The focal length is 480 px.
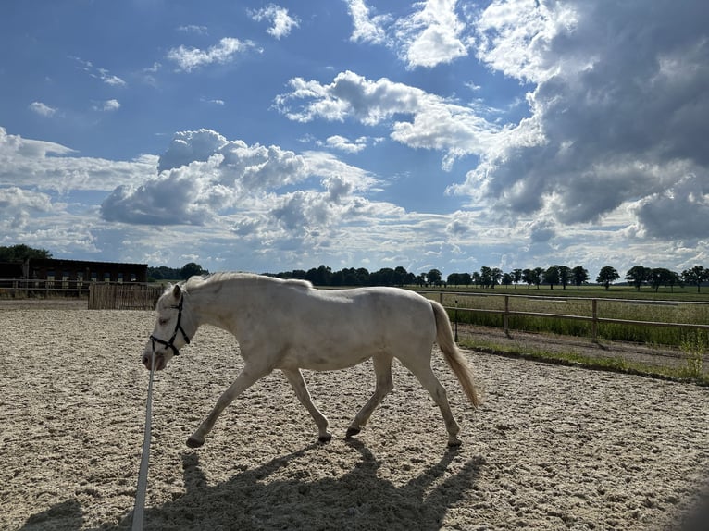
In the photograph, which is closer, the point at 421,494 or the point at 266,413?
the point at 421,494

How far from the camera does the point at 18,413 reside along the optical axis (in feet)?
17.8

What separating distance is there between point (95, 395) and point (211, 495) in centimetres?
365

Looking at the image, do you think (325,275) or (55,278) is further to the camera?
(325,275)

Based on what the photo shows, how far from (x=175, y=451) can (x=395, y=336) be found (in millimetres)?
2228

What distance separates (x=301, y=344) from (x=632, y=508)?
9.21 feet

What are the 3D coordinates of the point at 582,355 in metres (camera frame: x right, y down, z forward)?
(4.84, 1.91, 10.07)

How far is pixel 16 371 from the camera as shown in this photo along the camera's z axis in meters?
7.59

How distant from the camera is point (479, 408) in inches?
228

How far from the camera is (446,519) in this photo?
314 centimetres

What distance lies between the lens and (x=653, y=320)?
13.8 meters

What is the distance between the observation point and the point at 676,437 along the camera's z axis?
4777 mm

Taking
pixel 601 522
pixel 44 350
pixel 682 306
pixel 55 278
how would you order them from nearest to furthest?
1. pixel 601 522
2. pixel 44 350
3. pixel 682 306
4. pixel 55 278

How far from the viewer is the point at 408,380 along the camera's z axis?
756 centimetres

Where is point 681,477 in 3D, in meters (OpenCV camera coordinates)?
(2.60, 1.69, 3.77)

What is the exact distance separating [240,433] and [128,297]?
19146 millimetres

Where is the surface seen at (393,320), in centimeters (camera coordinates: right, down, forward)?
(37, 52, 446)

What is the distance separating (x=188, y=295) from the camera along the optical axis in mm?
4480

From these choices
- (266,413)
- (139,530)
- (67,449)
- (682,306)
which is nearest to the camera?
(139,530)

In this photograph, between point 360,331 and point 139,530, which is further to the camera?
point 360,331

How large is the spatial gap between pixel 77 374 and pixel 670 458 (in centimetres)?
782

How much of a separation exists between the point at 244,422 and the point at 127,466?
1.37 meters

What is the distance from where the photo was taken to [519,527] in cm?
304
